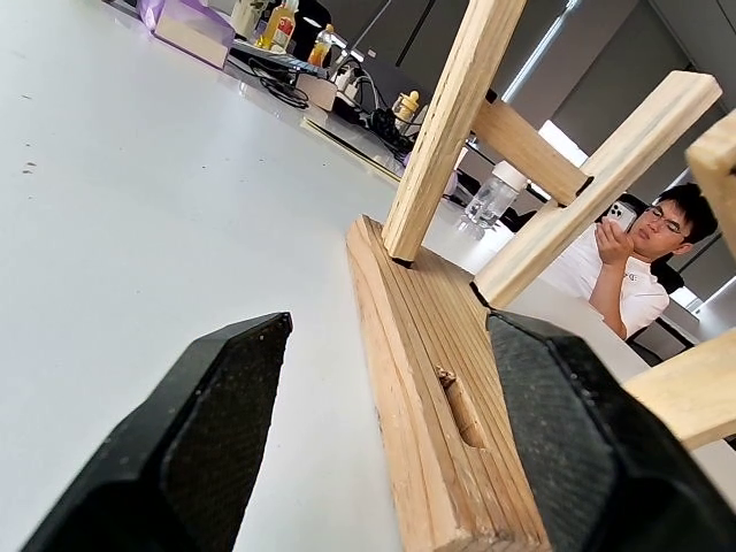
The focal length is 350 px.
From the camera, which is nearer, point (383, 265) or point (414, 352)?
point (414, 352)

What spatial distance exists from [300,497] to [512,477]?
7.6 cm

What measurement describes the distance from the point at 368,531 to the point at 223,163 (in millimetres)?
256

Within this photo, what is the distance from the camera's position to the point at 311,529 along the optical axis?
9.8 cm

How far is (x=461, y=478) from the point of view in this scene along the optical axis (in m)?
0.113

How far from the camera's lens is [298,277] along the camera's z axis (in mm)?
196

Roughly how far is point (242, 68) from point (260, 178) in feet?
1.702

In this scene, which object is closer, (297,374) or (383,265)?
(297,374)

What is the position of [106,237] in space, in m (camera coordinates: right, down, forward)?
(-0.109, -0.024, 0.139)

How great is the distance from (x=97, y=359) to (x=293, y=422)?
6.1 cm

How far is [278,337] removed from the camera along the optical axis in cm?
9.2

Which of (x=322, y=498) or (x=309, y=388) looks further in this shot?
(x=309, y=388)

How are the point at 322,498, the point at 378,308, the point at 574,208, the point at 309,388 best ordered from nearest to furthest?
the point at 322,498, the point at 309,388, the point at 378,308, the point at 574,208

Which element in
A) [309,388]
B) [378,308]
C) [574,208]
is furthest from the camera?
[574,208]

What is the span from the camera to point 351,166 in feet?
1.720

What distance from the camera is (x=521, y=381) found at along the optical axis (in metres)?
0.078

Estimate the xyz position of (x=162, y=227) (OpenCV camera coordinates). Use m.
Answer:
(-0.102, -0.033, 0.164)

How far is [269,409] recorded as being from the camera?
86 mm

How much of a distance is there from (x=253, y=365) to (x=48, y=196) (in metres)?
0.134

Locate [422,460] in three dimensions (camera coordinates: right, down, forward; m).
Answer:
(0.014, 0.055, 0.118)

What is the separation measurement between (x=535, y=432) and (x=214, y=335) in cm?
7.0

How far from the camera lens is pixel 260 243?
0.201m

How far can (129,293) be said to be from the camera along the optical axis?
0.125 meters
